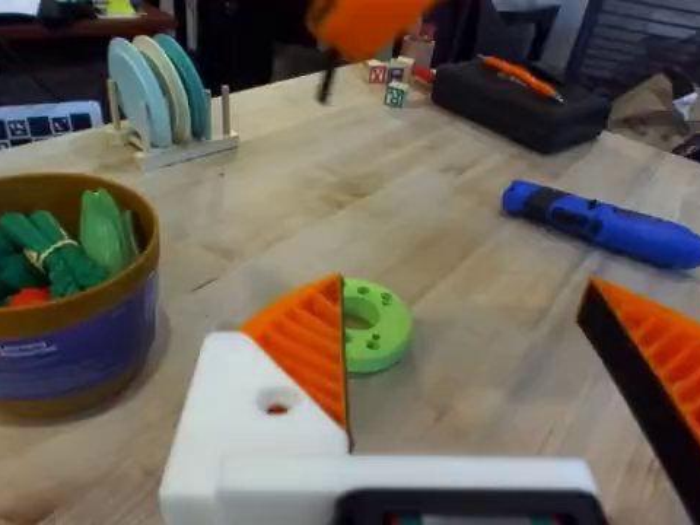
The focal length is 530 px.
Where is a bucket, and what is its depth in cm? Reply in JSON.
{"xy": [35, 362], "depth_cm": 27.5}
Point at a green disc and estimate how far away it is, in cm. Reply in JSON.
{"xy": [376, 312], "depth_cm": 40.9}
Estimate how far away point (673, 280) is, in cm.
53.6
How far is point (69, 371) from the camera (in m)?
0.29
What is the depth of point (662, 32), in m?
1.36
